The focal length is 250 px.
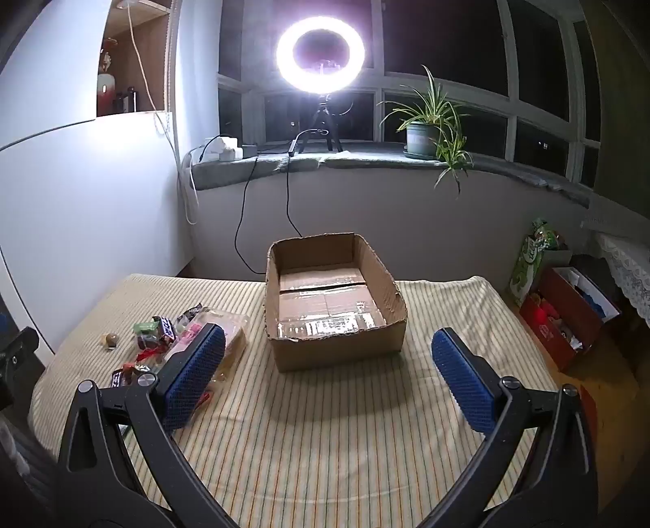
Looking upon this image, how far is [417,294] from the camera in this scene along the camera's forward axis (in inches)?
16.24

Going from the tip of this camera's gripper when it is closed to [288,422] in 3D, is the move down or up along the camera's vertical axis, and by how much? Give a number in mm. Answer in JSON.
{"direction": "down", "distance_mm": 141}

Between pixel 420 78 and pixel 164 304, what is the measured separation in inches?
60.54

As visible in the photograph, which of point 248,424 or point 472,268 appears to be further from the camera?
point 472,268

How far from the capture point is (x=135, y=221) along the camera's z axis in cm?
52.2

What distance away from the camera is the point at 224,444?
0.19m

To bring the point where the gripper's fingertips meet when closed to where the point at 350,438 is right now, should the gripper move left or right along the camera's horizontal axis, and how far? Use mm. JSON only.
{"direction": "right", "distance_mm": 23}

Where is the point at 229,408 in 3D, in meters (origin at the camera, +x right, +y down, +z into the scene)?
(-0.110, 0.173, 0.233)

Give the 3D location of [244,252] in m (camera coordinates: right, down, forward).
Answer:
(-0.262, -0.013, 0.775)

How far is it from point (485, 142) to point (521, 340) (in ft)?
4.69

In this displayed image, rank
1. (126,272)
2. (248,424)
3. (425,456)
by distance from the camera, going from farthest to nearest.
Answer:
(126,272)
(248,424)
(425,456)

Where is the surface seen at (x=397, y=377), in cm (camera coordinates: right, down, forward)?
(8.7, 14.7, 27.3)

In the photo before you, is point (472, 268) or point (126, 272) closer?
point (126, 272)

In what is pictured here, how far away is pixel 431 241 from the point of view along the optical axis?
72.7 centimetres

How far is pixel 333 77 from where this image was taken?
63.3 centimetres

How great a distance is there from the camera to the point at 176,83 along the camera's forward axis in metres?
0.55

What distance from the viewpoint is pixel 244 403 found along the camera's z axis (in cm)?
24.2

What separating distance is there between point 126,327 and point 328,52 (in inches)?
35.46

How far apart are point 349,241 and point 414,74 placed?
4.089 feet

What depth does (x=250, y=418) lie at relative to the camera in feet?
0.74

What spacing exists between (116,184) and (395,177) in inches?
29.02

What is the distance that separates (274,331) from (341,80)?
28.71 inches

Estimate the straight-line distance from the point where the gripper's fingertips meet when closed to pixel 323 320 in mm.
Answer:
245

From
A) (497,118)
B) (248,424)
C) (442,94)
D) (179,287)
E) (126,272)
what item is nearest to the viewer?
(248,424)

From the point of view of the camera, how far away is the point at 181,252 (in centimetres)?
74.1

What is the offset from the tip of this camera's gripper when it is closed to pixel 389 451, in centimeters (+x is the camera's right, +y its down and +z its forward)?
(6.1, 15.6, 5.8)
